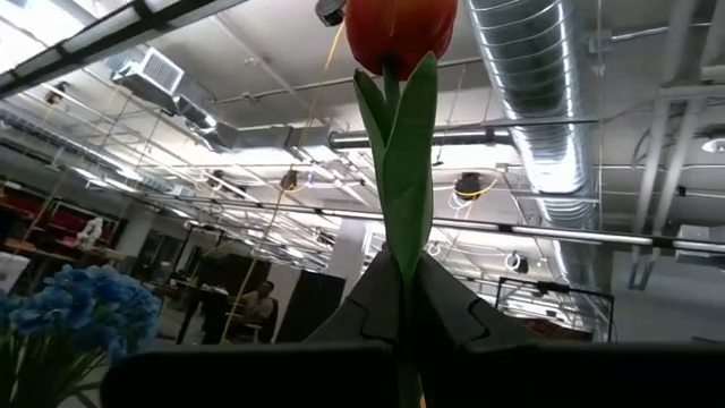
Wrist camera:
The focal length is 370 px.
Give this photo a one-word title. Tulip
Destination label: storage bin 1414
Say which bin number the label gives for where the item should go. Bin 1414
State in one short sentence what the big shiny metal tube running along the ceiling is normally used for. It carries air through the building for heating, cooling or ventilation.
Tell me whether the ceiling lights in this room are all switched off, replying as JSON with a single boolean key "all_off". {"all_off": false}
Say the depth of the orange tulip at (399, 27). 0.3 feet.
